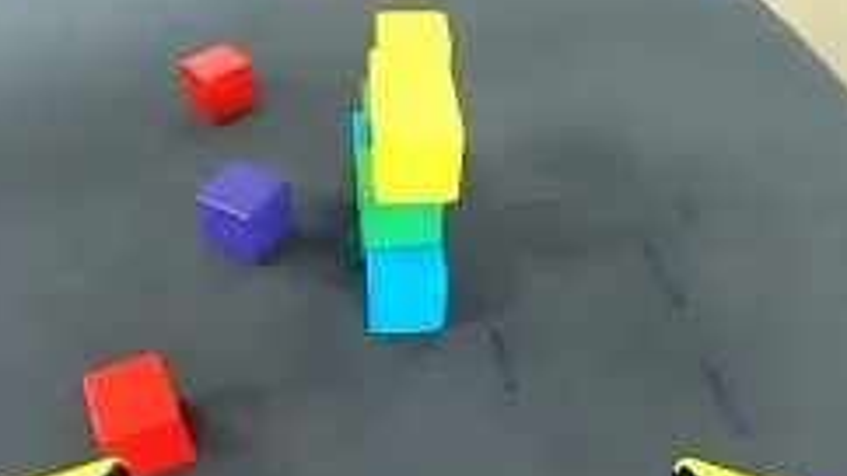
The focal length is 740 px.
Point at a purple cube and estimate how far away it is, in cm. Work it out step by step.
Location: (246, 204)
Edge pixels: (203, 190), (287, 232)
Size in the image = √((287 - 203)² + (232 - 190)²) = 94 px
Physical size ≈ 4.2 cm
Depth = focal length · physical size / size in the image = 740 · 4.2 / 94 = 33.1 cm
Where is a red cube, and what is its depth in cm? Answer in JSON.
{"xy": [131, 397], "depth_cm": 23.5}
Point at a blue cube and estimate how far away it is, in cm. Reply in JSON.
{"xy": [411, 281], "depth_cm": 28.6}
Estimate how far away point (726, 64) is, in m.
0.47
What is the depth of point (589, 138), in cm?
40.1
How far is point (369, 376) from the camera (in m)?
0.28
